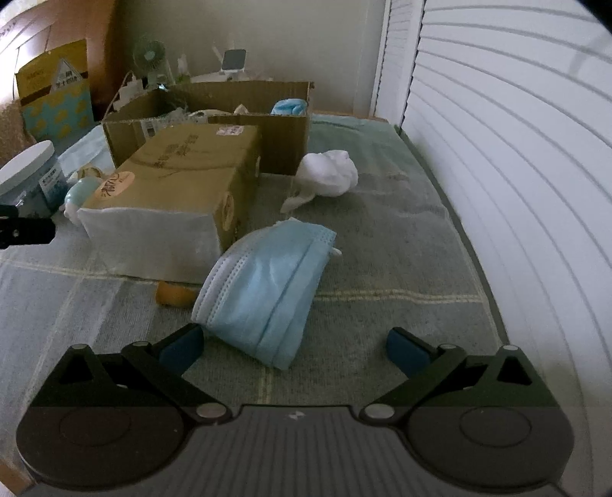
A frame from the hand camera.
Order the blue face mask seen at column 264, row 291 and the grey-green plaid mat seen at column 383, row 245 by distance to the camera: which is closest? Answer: blue face mask
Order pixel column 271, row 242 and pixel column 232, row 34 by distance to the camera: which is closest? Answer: pixel column 271, row 242
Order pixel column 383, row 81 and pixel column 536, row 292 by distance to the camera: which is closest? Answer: pixel column 536, row 292
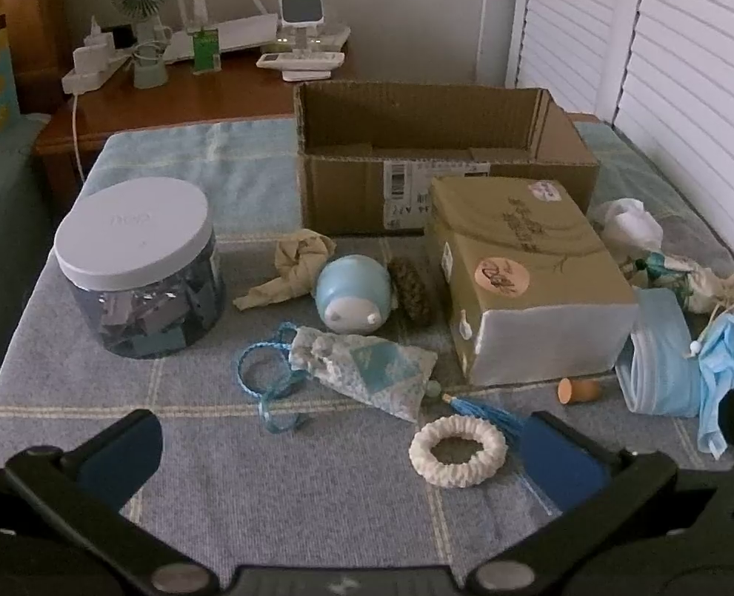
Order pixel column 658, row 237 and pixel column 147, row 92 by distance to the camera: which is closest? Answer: pixel column 658, row 237
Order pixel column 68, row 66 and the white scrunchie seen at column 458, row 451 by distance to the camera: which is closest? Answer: white scrunchie seen at column 458, row 451
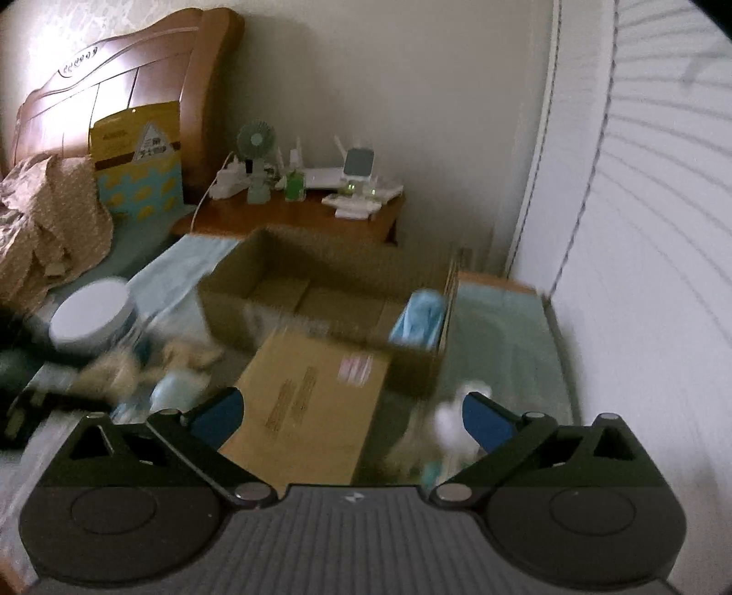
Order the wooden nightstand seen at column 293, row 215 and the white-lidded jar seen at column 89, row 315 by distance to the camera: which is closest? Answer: white-lidded jar
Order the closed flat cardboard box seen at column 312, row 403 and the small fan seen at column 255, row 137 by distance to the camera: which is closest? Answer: closed flat cardboard box
